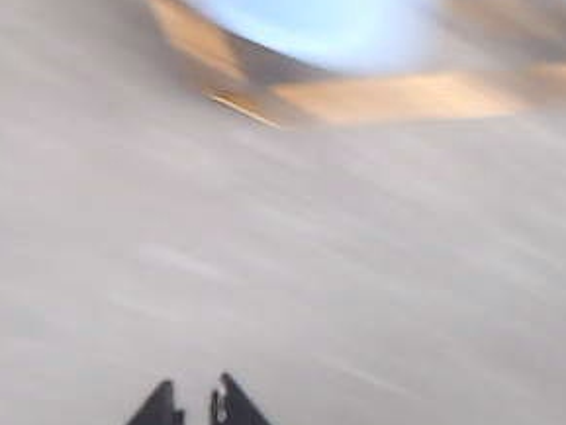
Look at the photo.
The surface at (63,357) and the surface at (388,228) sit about 13 centimeters from each other.
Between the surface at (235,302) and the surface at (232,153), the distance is 7 centimeters.
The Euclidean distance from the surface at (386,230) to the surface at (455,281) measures 3 centimeters.
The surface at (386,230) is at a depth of 32 centimeters.
